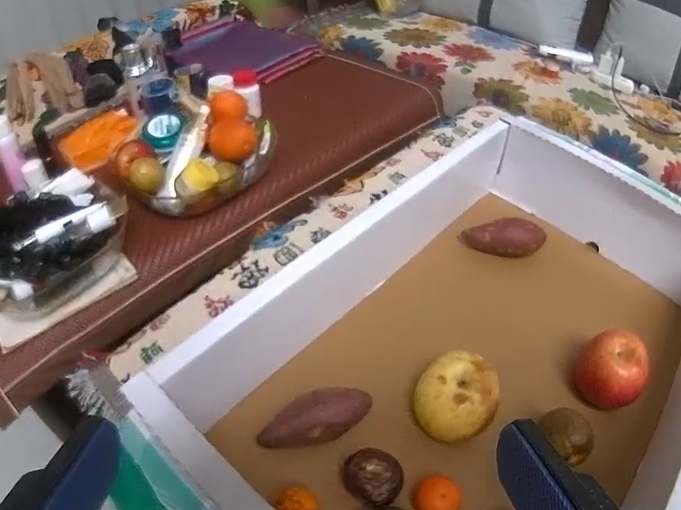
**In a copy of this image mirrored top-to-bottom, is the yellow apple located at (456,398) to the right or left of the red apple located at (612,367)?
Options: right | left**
left

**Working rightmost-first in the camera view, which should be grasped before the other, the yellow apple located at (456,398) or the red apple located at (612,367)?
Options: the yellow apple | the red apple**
the red apple

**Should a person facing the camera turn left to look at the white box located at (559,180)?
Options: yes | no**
yes

